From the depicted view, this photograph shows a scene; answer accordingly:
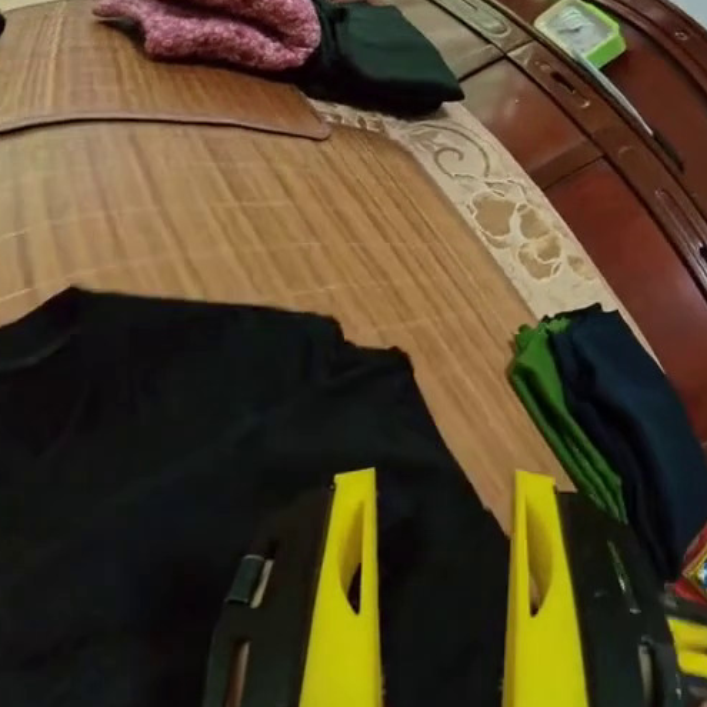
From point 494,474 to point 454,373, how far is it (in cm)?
12.4

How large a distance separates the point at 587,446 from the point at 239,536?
0.428 metres

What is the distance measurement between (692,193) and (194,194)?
0.908 metres

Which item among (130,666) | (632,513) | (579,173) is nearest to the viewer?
(130,666)

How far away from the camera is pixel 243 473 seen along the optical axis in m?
0.236

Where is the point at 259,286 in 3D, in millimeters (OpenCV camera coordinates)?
(-85, -63, 373)

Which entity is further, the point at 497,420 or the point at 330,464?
the point at 497,420

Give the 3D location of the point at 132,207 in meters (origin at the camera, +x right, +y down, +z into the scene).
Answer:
(-0.206, -0.145, 0.352)

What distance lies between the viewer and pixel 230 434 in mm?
249

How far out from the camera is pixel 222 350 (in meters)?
0.285

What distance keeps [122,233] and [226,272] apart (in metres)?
0.102

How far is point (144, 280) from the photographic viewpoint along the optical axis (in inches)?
12.46

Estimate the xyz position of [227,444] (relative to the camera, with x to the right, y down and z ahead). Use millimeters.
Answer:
(-79, 52, 244)

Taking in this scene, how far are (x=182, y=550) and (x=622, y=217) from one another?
918 millimetres

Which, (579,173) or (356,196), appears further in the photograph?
(579,173)

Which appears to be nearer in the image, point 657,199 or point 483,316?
point 483,316

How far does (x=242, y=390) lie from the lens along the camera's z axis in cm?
27.3

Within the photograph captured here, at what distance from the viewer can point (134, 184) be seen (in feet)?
1.215

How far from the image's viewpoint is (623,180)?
721 millimetres

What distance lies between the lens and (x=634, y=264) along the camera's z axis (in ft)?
2.301

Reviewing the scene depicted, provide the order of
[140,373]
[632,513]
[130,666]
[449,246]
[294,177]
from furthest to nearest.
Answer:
[449,246]
[294,177]
[632,513]
[140,373]
[130,666]

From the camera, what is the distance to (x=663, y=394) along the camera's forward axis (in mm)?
506

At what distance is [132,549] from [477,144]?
91.4 cm
